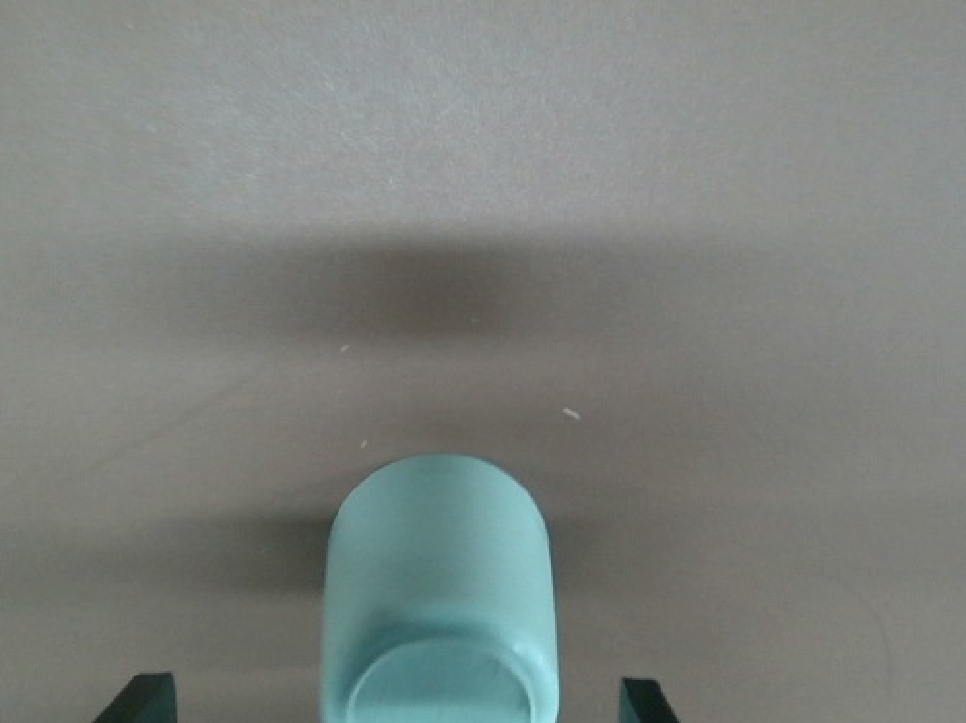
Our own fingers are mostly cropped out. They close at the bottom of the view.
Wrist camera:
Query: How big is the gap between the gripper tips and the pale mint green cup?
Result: 12 mm
